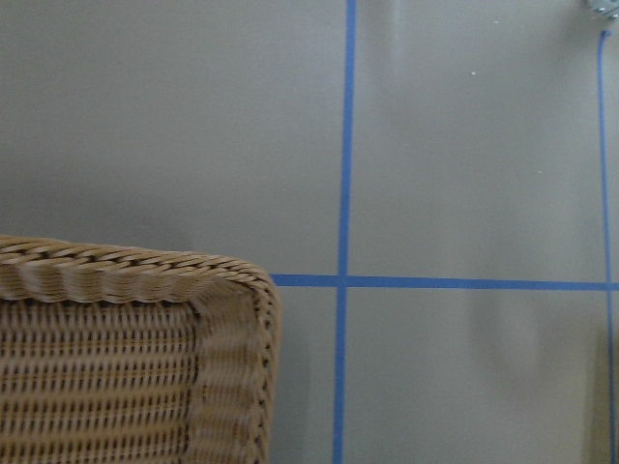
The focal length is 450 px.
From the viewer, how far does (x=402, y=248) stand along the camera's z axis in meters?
0.47

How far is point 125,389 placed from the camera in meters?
0.33

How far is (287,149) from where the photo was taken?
421 mm

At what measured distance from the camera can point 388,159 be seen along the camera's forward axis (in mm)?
478

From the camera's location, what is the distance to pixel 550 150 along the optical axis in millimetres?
611

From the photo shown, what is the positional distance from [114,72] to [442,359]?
0.41 metres

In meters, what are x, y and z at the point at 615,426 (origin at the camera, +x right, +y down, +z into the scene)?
(0.391, 0.247, 0.569)

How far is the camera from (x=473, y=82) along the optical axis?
0.55 meters

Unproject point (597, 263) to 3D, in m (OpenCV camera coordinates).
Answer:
(0.399, 0.041, 0.621)

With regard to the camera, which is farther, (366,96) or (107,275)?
(366,96)

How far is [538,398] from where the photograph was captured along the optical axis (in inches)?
21.49

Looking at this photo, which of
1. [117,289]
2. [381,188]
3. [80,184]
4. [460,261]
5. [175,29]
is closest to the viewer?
[117,289]

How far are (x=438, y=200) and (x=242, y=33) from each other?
0.27 metres

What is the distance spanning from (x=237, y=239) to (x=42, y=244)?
15.4 cm

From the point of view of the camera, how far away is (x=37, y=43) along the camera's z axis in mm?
328

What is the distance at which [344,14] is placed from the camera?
470mm

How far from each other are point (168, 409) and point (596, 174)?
0.64 m

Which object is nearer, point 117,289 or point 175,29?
point 117,289

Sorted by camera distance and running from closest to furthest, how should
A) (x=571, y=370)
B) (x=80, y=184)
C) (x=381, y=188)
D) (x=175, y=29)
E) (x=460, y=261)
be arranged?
(x=80, y=184)
(x=175, y=29)
(x=381, y=188)
(x=460, y=261)
(x=571, y=370)

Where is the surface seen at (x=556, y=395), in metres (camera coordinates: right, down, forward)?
(0.308, 0.202, 0.558)

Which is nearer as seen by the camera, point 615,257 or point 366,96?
point 366,96

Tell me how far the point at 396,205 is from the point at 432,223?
0.05 metres

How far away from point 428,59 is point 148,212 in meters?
0.36
